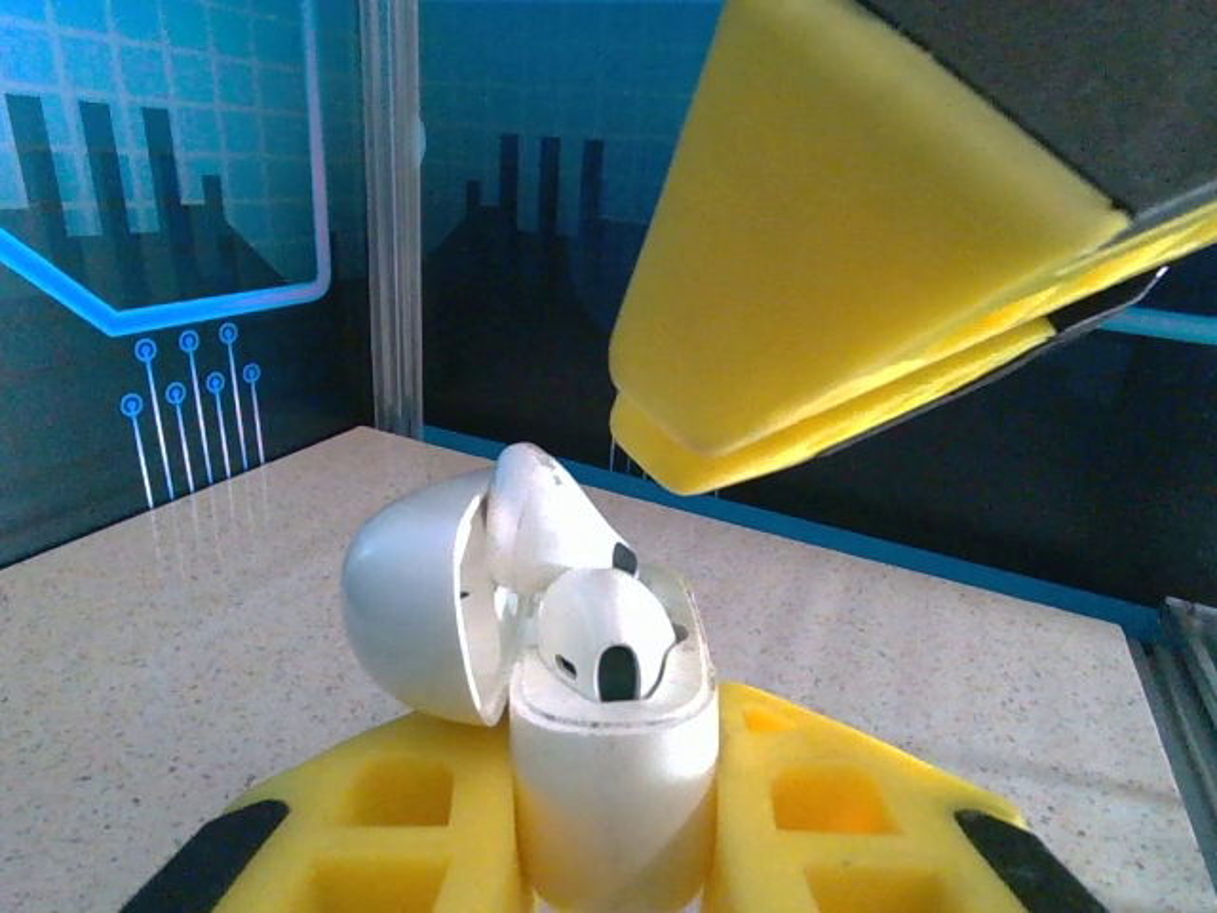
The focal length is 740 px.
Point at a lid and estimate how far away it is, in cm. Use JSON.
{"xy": [432, 628], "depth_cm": 6.4}
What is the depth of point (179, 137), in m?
0.548
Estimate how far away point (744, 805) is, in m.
0.062
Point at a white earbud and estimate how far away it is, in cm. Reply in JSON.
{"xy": [605, 636], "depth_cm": 6.7}
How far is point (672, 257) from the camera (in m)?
0.067
